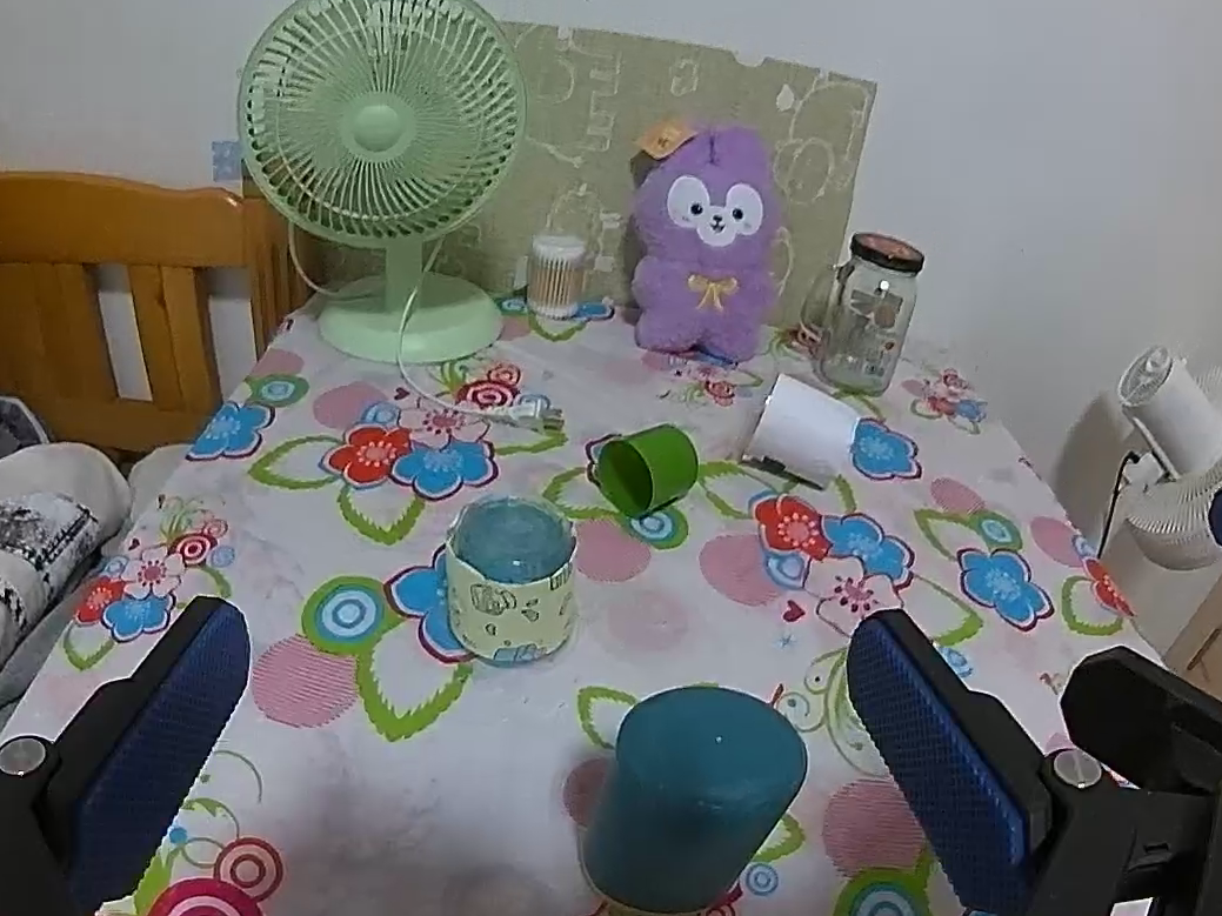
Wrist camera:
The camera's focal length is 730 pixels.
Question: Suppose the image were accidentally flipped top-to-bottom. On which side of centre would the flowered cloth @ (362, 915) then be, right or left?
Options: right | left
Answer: left

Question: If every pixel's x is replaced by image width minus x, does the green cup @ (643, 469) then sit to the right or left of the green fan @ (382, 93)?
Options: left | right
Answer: left

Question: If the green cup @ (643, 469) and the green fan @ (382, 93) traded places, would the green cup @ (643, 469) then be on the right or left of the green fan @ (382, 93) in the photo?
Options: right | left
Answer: left

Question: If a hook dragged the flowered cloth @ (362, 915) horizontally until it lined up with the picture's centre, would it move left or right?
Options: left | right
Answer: right

